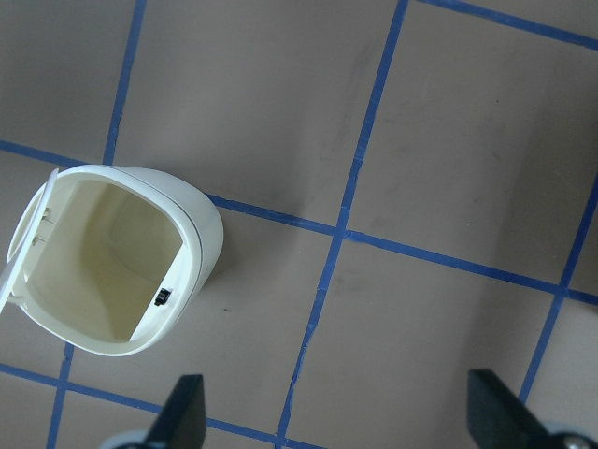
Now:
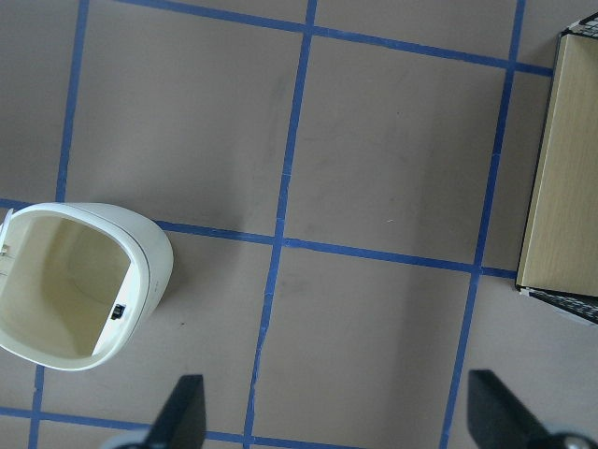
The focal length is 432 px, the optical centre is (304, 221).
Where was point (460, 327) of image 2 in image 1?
[532, 353]
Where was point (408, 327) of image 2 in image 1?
[473, 346]
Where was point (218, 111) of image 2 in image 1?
[290, 79]
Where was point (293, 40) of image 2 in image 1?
[388, 3]
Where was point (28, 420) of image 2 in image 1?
[54, 389]
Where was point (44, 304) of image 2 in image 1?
[82, 273]
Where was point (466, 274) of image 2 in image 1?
[549, 295]
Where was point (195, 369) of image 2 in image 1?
[234, 359]
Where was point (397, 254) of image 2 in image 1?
[473, 263]
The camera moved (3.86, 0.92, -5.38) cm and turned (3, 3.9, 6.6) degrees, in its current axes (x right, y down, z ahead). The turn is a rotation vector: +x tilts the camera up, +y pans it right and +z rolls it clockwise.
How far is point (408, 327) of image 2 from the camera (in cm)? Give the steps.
In image 1: (473, 346)
Lens distortion: small
With the camera's turn undone = (473, 346) rotated by (-3, -3.9, -6.6) degrees = (457, 349)
Shift in x = 457 - 408 = 49 px
Pixels from centre = 457 - 304 = 153 px
Depth = (focal length · move right - pixels from centre · move ahead) / shift = (432 · 3.86 - 153 · (-5.38)) / 49 = (1667.52 - (-823.14)) / 49 = 2490.66 / 49 = 50.8 cm
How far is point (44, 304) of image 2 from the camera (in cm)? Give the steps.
In image 1: (82, 273)
Lens distortion: small
With the camera's turn undone = (82, 273) rotated by (-3, -3.9, -6.6) degrees = (50, 327)
Shift in y = 327 - 304 = 23 px
Pixels from centre = 327 - 221 = 106 px
Depth = (focal length · move down - pixels from centre · move ahead) / shift = (432 · 0.92 - 106 · (-5.38)) / 23 = (397.44 - (-570.28)) / 23 = 967.72 / 23 = 42.1 cm
